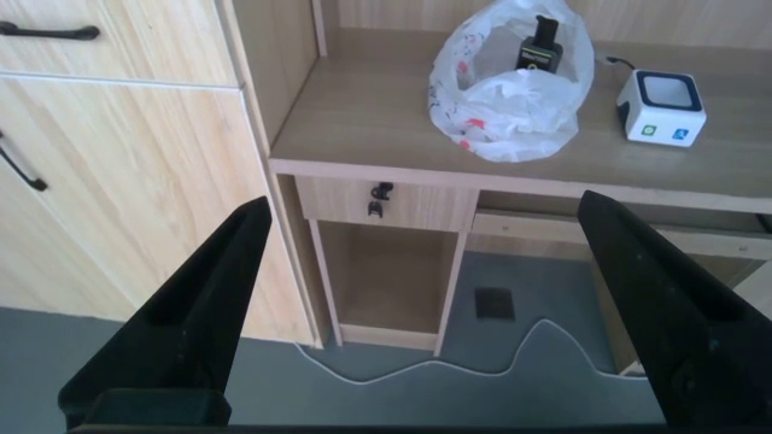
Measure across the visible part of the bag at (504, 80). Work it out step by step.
Real size ≈ 22.1 cm
Edge pixels: (430, 80), (591, 80)
Size in pixels = 591 - 430 = 161 px
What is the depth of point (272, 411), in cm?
90.1
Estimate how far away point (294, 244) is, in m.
0.685
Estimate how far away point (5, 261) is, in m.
0.816
